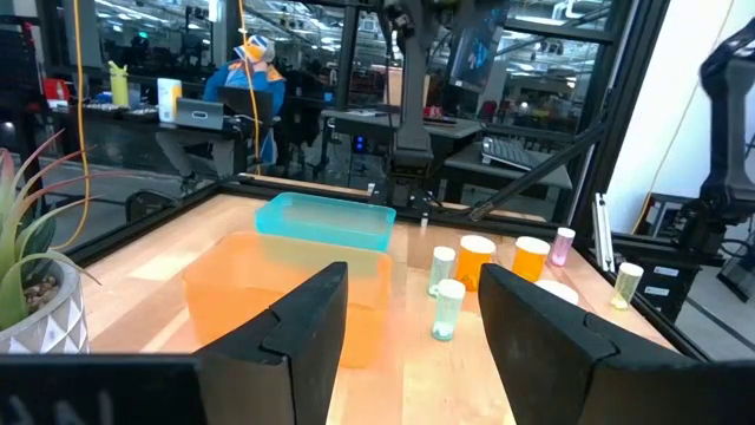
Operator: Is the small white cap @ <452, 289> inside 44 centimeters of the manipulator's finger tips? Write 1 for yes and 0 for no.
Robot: 1
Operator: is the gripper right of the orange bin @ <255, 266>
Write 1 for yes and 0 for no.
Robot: 1
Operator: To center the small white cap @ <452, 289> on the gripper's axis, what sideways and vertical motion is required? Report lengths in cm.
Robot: Shift 6.3 centimeters to the right and 15.2 centimeters down.
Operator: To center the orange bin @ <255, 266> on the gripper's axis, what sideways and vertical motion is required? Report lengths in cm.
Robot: The in-plane displacement from the gripper axis to the orange bin @ <255, 266> amounts to 15.9 centimeters to the left and 15.3 centimeters down.
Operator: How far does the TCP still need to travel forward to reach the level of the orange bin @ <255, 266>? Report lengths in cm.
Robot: The orange bin @ <255, 266>: 30.5 centimeters.
